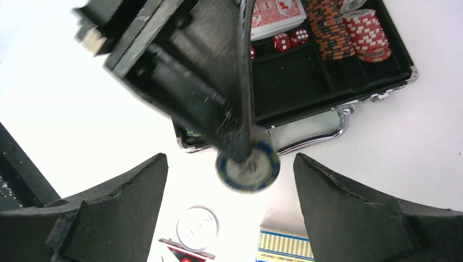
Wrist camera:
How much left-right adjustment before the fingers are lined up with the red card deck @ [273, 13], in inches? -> Right: 2.1 inches
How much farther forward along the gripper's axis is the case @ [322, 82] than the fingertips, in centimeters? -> 15.7 centimeters
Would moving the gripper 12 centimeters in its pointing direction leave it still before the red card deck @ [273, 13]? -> Yep
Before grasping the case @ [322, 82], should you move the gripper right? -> Yep
